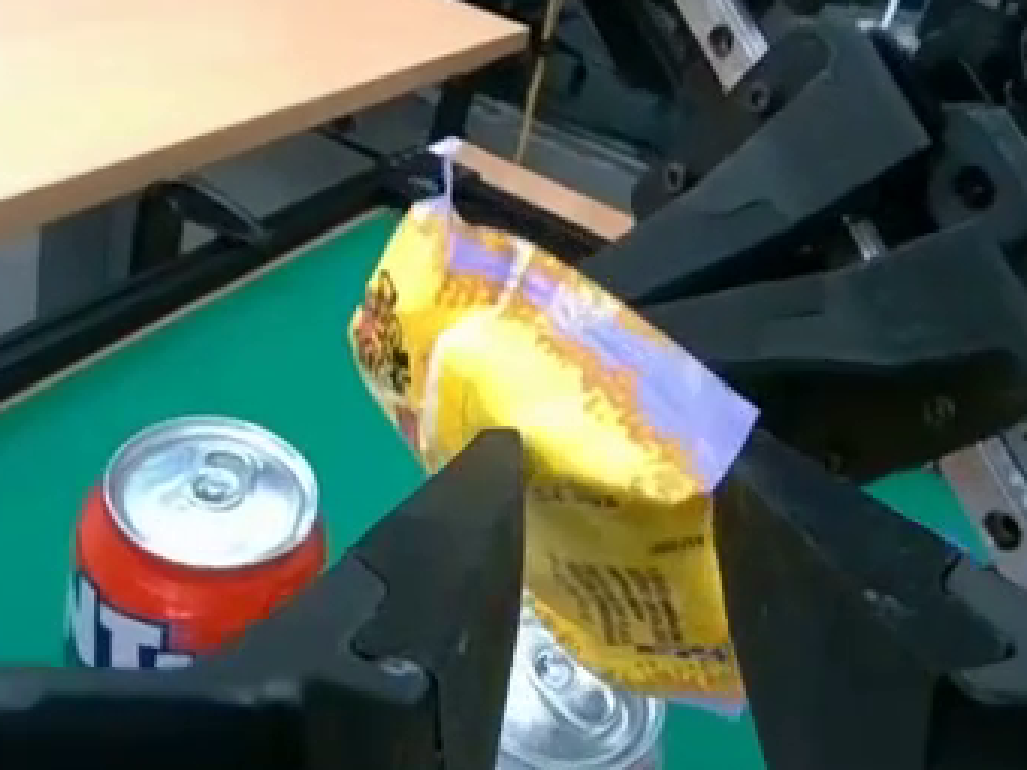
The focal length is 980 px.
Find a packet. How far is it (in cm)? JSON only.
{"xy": [496, 342], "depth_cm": 11.5}
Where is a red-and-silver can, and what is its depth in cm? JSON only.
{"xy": [200, 532], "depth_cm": 23.9}
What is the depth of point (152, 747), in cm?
3.6
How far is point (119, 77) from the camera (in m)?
0.711
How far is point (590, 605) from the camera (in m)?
0.114
